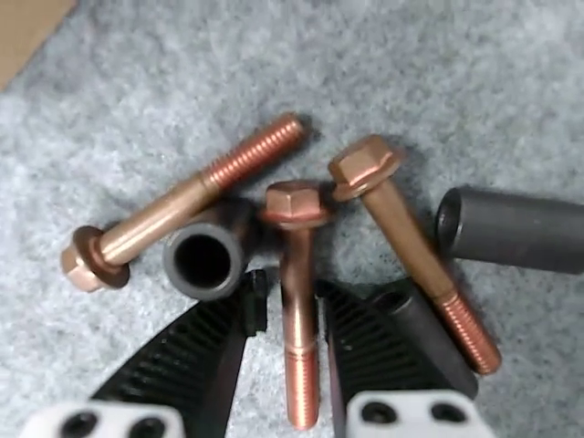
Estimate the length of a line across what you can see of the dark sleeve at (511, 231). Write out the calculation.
True size ≈ 1.8 cm
Edge pixels: (507, 265), (516, 194)
Size in the image = √((516 − 507)² + (265 − 194)²) = 72 px
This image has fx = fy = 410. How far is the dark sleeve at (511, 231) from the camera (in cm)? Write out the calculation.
Depth = focal length × true size ÷ size in the image = 410 × 1.8 ÷ 72 = 10.2 cm
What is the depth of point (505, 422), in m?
0.13
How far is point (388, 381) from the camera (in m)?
0.09
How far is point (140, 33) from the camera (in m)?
0.11
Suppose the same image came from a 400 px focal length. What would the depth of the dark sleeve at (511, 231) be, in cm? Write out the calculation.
Depth = focal length × true size ÷ size in the image = 400 × 1.8 ÷ 72 = 10.0 cm
